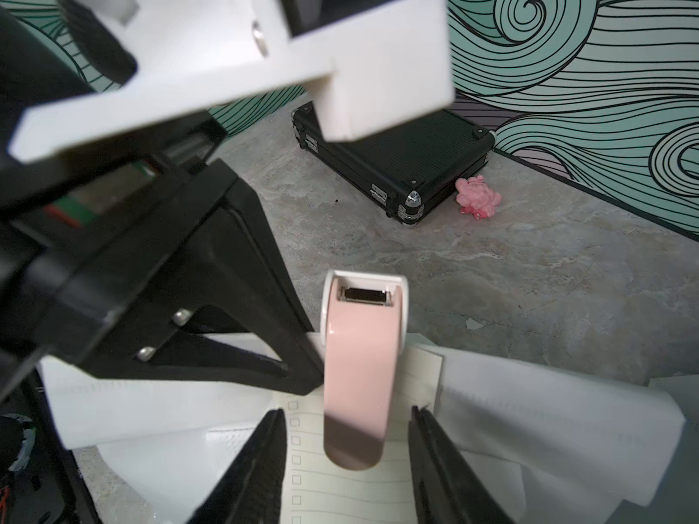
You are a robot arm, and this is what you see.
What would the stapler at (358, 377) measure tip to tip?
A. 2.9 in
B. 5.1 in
A. 2.9 in
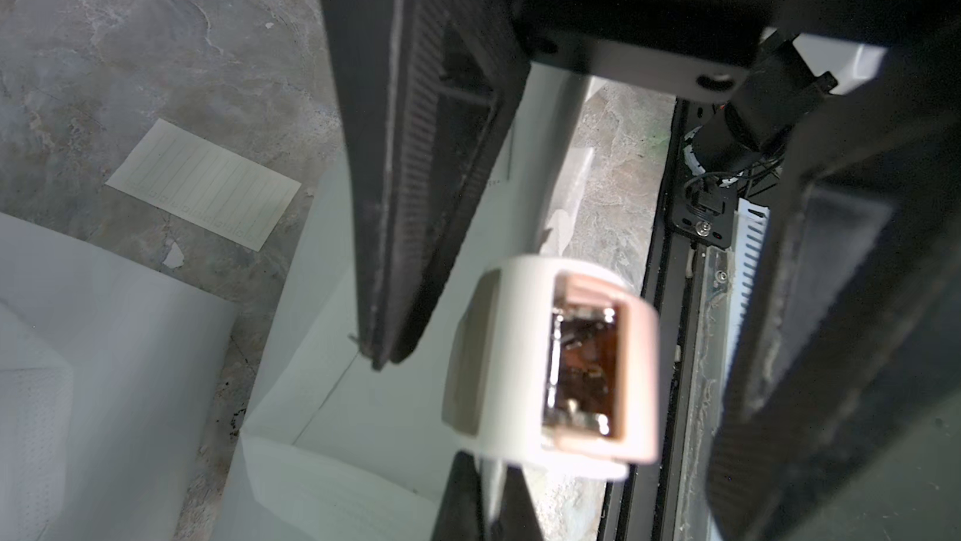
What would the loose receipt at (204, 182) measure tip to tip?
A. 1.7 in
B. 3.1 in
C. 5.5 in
C. 5.5 in
